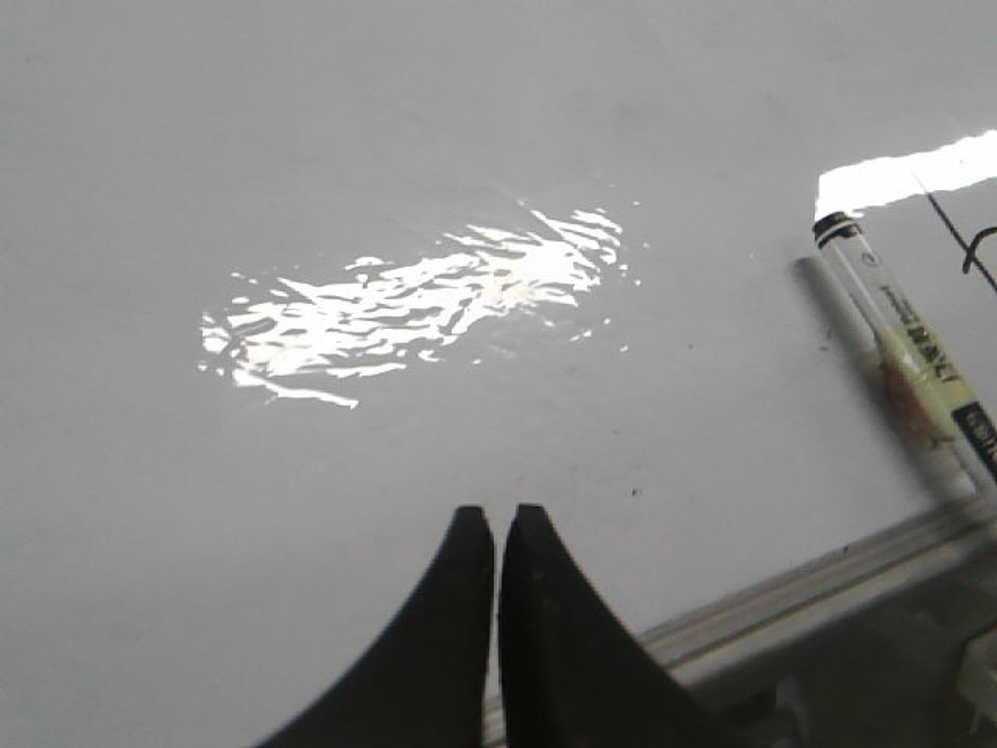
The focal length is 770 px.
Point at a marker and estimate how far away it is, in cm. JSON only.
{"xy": [929, 393], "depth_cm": 25.9}
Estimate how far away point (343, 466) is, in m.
0.21
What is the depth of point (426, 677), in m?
0.07
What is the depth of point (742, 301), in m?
0.27
